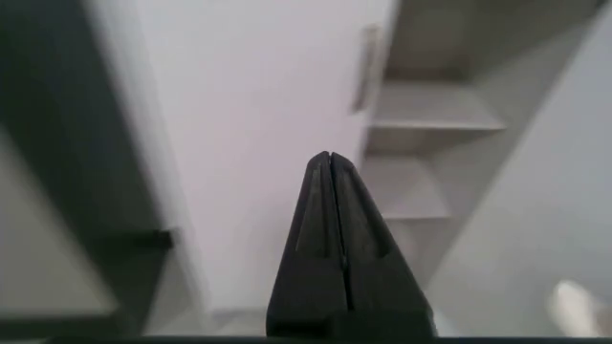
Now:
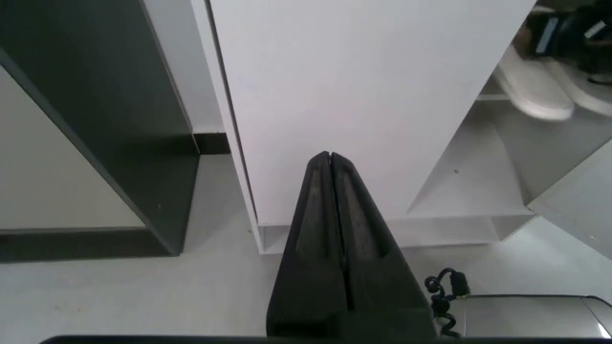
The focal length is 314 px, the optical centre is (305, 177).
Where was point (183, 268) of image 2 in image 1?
out of view
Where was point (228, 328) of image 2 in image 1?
out of view
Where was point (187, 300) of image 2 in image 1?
out of view
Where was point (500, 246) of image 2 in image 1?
out of view
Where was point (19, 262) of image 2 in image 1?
out of view
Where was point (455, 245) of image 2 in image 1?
out of view
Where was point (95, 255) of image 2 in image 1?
out of view
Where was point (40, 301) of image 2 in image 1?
out of view
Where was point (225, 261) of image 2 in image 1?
out of view
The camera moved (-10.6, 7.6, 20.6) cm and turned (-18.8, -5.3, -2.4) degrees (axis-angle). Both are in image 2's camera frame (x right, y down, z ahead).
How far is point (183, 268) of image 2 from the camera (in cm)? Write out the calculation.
In image 1: out of view, so can't triangulate
Depth ≈ 58.0 cm
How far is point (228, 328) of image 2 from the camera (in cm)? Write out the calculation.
In image 1: out of view, so can't triangulate
Depth ≈ 53.3 cm
